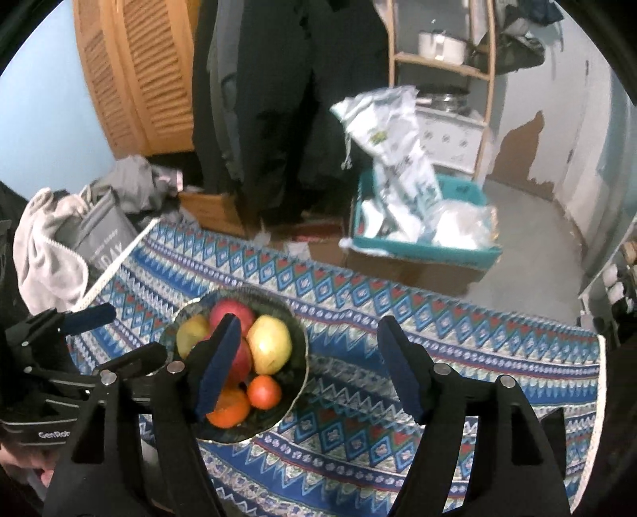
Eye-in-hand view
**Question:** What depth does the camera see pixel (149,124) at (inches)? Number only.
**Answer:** 27.1

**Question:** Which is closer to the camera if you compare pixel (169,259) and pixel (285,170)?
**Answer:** pixel (169,259)

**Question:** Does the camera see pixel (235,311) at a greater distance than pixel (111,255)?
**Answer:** No

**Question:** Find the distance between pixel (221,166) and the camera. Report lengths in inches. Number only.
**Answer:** 24.9

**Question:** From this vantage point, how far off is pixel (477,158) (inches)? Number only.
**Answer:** 21.4

